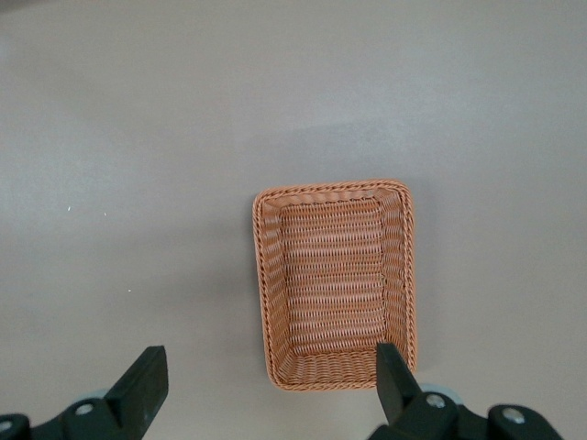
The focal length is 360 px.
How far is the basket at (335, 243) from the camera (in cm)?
58.4
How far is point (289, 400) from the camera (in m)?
0.661
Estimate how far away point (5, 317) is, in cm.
67.5
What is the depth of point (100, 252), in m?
0.643
